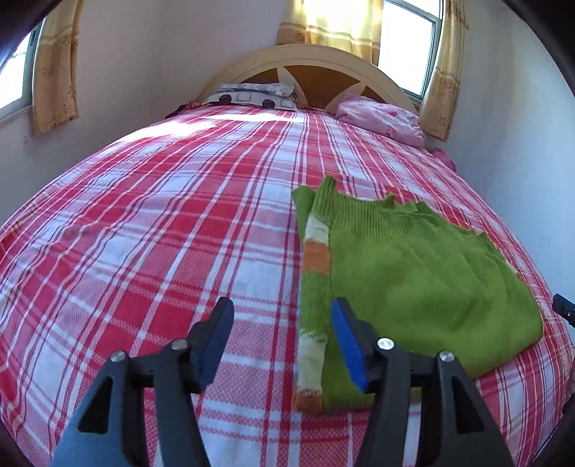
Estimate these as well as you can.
Find the distance between pixel (152, 213) and the camera. In centimeters, please. Roughly is fine. Spell it out. Twenty-six centimetres.
Which is the far one, pixel (244, 237) or pixel (143, 341)? Pixel (244, 237).
Checking: how far is pixel (187, 204) from my camera right now? In centimeters, please. Roughly is fine. Spell it out. Twenty-eight centimetres.
camera to pixel (405, 223) distance pls
In centimeters, please. Roughly is fine. Spell it out. Twenty-nine centimetres.
Please tell me whether pixel (95, 198) or pixel (174, 148) is farther from the camera. Pixel (174, 148).
What is the Euclidean distance between pixel (174, 148) and pixel (244, 237)? In centimeters, please. Roughly is fine. Spell it out. Thirty-six centimetres.
